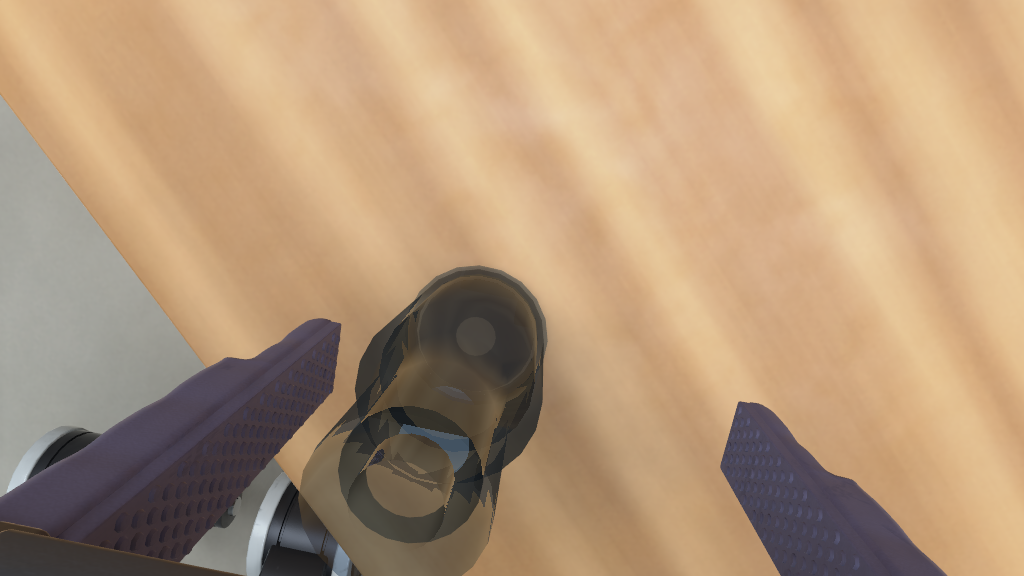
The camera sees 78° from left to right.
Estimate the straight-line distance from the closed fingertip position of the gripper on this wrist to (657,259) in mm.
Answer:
117

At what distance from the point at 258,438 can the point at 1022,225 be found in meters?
0.322

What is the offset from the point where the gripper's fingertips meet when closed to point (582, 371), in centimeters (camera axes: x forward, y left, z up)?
(9.8, -2.7, -0.5)

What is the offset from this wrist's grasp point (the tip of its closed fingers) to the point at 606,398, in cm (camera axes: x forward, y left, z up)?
(9.9, -3.9, -1.8)

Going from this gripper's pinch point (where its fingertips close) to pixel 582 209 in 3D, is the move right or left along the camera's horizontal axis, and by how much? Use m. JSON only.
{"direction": "right", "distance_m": 0.026}

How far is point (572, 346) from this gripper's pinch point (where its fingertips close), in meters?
0.099

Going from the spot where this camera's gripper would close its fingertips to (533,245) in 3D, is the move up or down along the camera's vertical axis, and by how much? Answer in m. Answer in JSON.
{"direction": "up", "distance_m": 0.055}

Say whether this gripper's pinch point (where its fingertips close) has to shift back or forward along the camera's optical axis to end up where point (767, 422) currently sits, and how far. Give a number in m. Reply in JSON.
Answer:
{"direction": "back", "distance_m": 0.020}

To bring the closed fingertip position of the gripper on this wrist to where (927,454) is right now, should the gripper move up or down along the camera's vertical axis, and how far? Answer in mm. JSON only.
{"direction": "down", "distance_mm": 44}

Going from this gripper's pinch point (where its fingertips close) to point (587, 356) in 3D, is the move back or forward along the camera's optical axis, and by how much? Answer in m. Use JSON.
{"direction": "forward", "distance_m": 0.096}

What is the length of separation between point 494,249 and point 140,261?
172 mm

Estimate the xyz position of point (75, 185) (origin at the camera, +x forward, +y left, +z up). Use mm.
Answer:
(302, 208, 49)

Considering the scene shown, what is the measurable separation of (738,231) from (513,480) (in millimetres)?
161

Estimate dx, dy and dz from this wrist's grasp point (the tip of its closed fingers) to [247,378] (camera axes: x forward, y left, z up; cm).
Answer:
(-5.8, 6.8, 1.4)

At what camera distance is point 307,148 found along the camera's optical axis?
293 millimetres

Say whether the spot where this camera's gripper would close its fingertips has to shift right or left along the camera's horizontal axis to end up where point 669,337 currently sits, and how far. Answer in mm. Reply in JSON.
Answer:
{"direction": "right", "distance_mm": 68}

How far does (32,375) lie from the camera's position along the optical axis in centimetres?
112.7

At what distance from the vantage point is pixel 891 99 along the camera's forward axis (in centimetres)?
27.6

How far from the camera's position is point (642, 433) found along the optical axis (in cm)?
30.6

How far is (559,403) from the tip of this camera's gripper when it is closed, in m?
0.104
